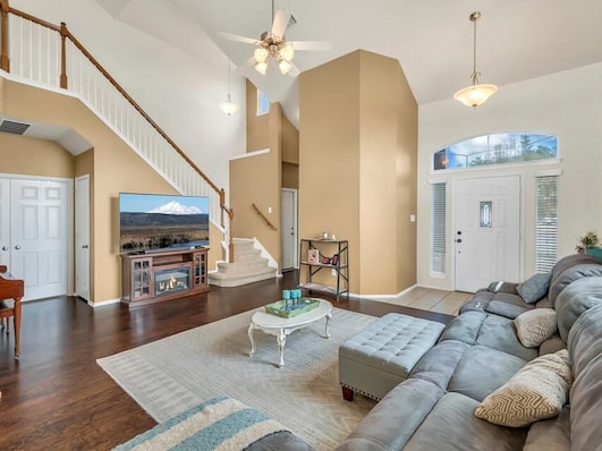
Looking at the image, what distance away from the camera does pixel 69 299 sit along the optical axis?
4.75 m

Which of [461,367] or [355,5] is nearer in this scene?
[461,367]

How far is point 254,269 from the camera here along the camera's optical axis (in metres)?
6.59

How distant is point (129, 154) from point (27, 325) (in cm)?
275

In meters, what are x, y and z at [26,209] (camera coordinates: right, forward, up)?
(-4.33, 4.57, 0.26)

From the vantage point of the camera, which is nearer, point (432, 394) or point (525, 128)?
point (432, 394)

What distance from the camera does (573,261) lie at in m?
3.31

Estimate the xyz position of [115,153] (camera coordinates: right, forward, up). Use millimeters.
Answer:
(-2906, 4624, 1122)

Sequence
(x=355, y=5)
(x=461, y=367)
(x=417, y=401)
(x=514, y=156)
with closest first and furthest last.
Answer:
(x=417, y=401) < (x=461, y=367) < (x=355, y=5) < (x=514, y=156)

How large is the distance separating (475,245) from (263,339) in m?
4.16

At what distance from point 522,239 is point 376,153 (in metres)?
2.66

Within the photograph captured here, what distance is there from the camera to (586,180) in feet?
15.6

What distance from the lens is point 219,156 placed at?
776 centimetres

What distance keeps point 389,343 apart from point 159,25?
722 centimetres

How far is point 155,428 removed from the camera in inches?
54.3

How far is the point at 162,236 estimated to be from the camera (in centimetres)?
506

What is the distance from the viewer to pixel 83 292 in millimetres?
4795

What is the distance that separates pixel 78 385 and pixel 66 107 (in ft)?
12.2

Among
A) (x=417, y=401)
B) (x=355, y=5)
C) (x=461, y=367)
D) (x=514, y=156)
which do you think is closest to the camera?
(x=417, y=401)

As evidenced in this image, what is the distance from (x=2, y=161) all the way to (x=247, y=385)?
4980 mm

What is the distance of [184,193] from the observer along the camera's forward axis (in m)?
5.86

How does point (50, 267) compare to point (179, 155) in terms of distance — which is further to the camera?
point (179, 155)

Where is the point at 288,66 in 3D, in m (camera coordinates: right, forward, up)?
(-0.15, 3.40, 1.74)
